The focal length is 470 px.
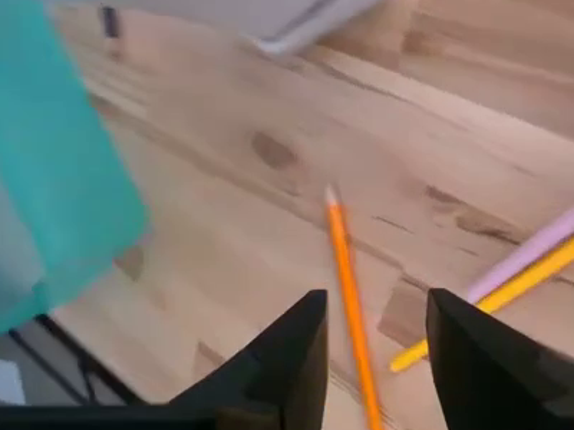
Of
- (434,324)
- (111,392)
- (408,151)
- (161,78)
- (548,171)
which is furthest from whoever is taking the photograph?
(111,392)

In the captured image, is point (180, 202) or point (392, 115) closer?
point (392, 115)

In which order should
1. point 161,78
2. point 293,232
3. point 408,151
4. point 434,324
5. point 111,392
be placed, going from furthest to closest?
point 111,392 → point 161,78 → point 293,232 → point 408,151 → point 434,324

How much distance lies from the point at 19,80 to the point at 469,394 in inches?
18.01

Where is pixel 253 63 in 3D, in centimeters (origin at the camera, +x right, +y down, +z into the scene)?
(-1.9, -8.8, 27.6)

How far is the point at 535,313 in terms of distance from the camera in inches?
8.00

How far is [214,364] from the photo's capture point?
342 millimetres

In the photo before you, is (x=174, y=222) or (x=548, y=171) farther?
(x=174, y=222)

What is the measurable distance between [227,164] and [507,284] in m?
0.18

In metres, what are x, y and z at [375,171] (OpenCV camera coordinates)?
(0.047, -0.023, 0.241)

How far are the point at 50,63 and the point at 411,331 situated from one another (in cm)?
34.8

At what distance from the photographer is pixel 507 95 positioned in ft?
0.65

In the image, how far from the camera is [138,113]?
344mm

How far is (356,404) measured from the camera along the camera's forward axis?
0.895ft

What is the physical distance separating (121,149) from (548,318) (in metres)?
0.31

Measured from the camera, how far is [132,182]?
1.183 ft

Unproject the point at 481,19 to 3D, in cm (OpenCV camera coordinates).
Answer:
(8.6, -8.7, 19.8)

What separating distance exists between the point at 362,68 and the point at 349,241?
92 millimetres

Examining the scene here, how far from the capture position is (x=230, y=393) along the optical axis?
60 mm

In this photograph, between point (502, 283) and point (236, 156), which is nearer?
point (502, 283)

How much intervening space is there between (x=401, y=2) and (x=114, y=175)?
9.82 inches

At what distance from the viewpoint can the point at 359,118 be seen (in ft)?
0.79

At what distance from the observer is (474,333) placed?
0.251ft
